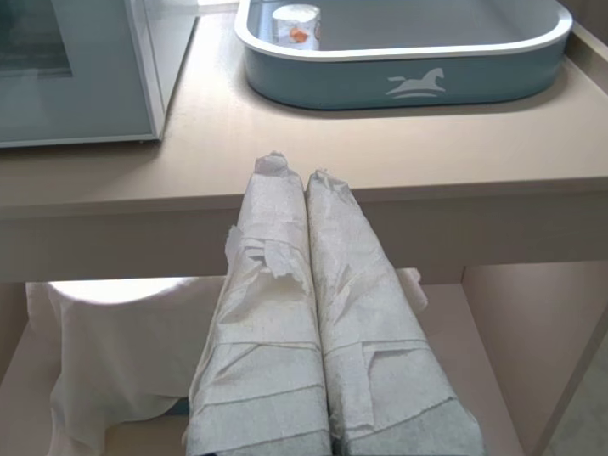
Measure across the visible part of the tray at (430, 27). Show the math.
Physical size ≈ 32.7 cm
Endpoints: (239, 36), (571, 22)
Size in pixels = √((571 - 239)² + (36 - 22)²) = 332 px
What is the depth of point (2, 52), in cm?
45.8
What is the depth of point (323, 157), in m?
0.486
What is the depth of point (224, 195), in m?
0.457
